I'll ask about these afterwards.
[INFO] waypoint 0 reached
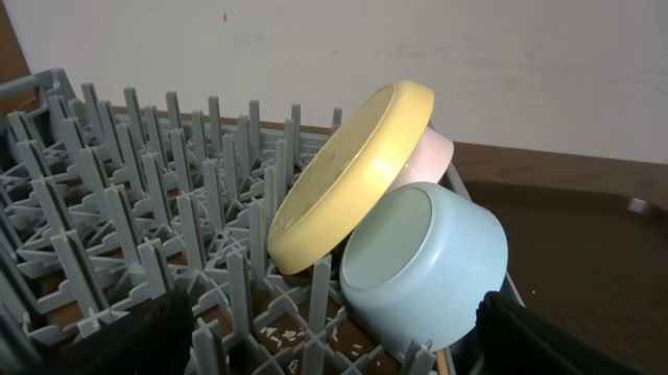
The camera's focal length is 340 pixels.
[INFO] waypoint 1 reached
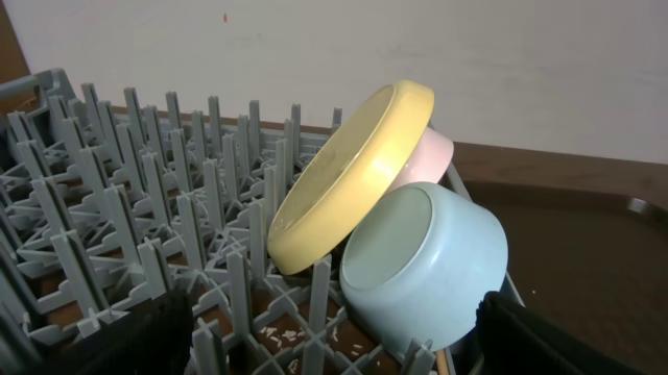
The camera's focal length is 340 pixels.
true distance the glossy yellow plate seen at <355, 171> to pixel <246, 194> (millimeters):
228
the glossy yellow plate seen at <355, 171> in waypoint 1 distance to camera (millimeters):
193
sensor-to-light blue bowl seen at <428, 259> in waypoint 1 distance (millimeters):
190
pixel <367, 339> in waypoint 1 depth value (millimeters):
264
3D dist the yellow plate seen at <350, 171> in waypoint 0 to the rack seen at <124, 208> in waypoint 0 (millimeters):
183
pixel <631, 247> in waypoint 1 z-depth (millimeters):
393
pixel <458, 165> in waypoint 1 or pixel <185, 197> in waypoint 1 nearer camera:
pixel <185, 197> in waypoint 1
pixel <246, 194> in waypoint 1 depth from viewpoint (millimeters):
390
